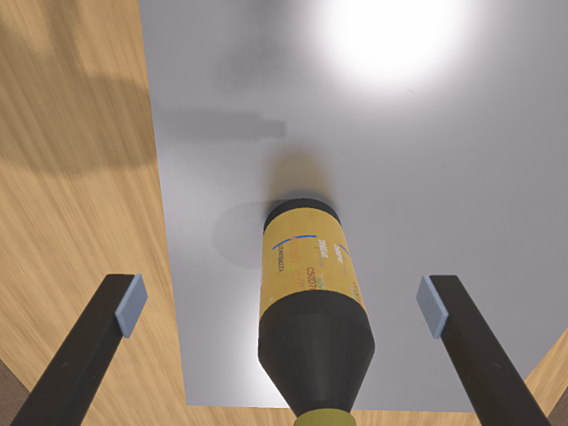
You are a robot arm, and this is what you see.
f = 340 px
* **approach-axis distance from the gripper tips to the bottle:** 3.7 centimeters
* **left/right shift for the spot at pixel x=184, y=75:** left 6.5 centimeters
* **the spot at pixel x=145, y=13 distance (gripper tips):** 18.9 centimeters
